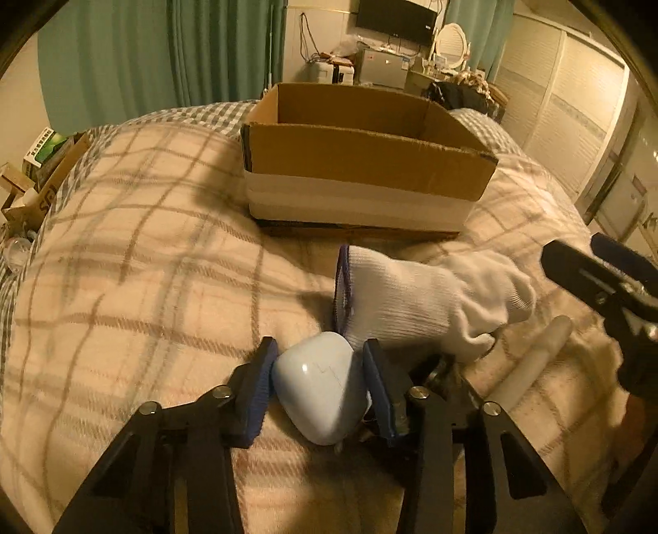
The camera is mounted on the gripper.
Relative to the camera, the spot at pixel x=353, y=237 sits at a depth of 24cm.
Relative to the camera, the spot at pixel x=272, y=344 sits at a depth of 11cm.
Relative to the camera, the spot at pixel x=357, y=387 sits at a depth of 10cm.
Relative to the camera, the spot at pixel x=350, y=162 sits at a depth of 17cm.
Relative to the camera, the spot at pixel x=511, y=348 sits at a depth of 14cm.
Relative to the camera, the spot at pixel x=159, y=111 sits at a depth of 29cm.
